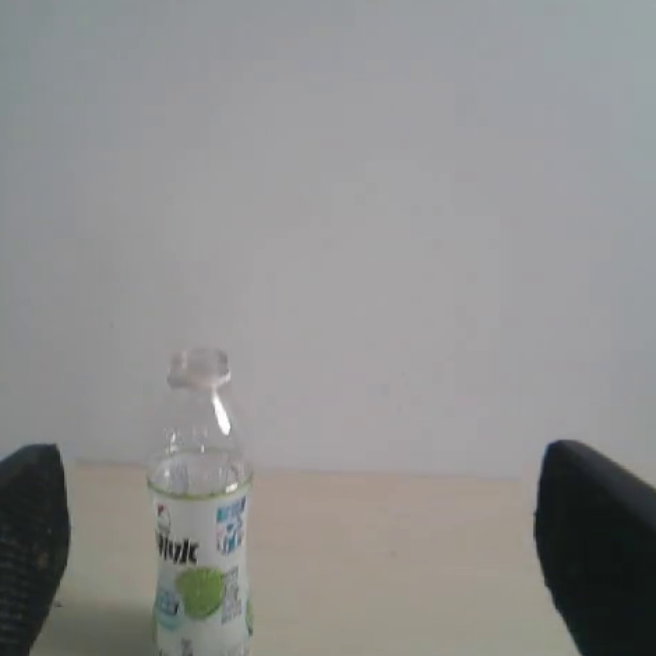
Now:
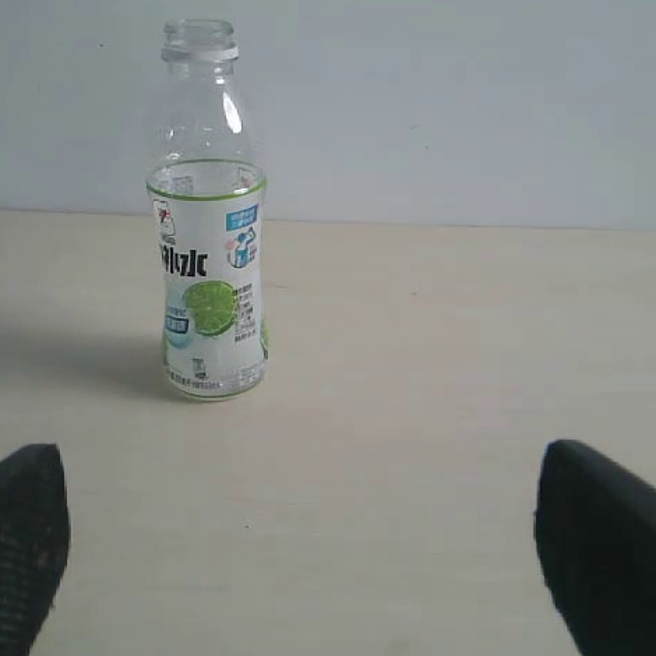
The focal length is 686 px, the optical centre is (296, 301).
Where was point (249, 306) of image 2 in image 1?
[235, 587]
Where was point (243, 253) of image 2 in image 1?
[231, 540]
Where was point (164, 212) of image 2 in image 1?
[161, 507]
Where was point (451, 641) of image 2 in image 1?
out of view
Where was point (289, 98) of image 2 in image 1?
[276, 364]
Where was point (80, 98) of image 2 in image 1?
[91, 364]
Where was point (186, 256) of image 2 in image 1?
[179, 545]
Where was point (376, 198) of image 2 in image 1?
[355, 450]
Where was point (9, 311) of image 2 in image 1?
hidden
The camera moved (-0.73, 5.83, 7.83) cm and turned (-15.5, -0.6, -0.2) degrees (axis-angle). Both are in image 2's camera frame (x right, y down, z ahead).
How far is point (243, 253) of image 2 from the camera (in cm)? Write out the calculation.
In image 1: (231, 540)
Lens distortion: small
With the camera's turn undone = (231, 540) rotated by (15.5, 0.6, 0.2) degrees = (241, 345)
Disparity in y = 345 - 253 = 92 px
Pixels from centre = 345 - 301 = 44 px
Depth = (focal length * move down - pixels from centre * move ahead) / disparity = (686 * 5.83 - 44 * 7.83) / 92 = (3999.38 - 344.52) / 92 = 3654.86 / 92 = 39.7 cm
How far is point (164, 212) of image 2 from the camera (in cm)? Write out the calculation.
In image 1: (161, 507)
Lens distortion: small
With the camera's turn undone = (161, 507) rotated by (15.5, 0.6, 0.2) degrees = (174, 315)
Disparity in y = 315 - 212 = 103 px
Pixels from centre = 315 - 301 = 14 px
Depth = (focal length * move down - pixels from centre * move ahead) / disparity = (686 * 5.83 - 14 * 7.83) / 103 = (3999.38 - 109.62) / 103 = 3889.76 / 103 = 37.8 cm
